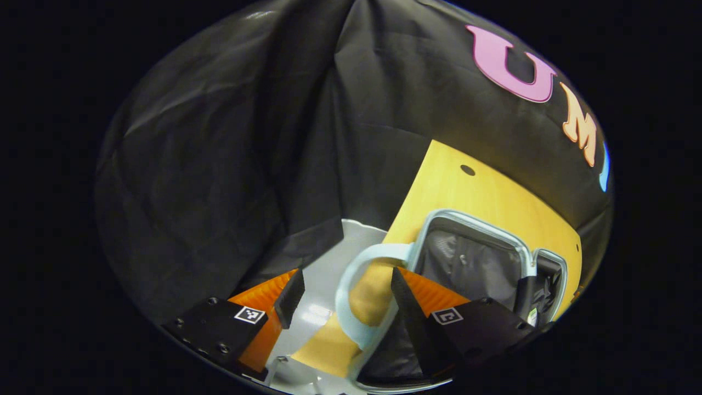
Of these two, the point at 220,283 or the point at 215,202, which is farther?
the point at 220,283

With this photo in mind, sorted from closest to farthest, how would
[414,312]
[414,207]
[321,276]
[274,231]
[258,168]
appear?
[414,312], [414,207], [258,168], [274,231], [321,276]

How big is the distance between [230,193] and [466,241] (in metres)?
0.522

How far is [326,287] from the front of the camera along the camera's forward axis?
2.739ft

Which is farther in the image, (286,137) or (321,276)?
(321,276)

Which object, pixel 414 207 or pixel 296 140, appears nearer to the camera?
pixel 414 207

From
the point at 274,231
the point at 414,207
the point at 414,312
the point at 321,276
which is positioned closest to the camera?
the point at 414,312

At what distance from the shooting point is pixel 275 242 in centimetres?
66.8

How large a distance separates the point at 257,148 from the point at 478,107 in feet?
2.124

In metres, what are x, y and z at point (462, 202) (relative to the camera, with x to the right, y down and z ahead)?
(0.247, 0.001, 0.335)

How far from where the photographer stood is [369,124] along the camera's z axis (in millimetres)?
576

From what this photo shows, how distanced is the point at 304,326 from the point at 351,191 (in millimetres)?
855

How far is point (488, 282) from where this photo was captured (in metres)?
0.171

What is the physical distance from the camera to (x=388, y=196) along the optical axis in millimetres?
824

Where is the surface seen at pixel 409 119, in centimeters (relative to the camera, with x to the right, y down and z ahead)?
(19.8, -31.3, 50.8)

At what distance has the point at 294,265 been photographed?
0.806 metres

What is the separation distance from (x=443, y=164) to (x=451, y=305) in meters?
0.459

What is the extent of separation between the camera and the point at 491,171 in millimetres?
447

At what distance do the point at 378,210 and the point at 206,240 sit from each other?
2.644ft

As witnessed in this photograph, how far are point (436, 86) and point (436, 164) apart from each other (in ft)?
0.928

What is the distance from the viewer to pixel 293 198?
0.626 meters

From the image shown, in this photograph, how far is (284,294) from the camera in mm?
88

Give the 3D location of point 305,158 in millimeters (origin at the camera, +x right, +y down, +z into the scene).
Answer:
(-157, -170, 573)
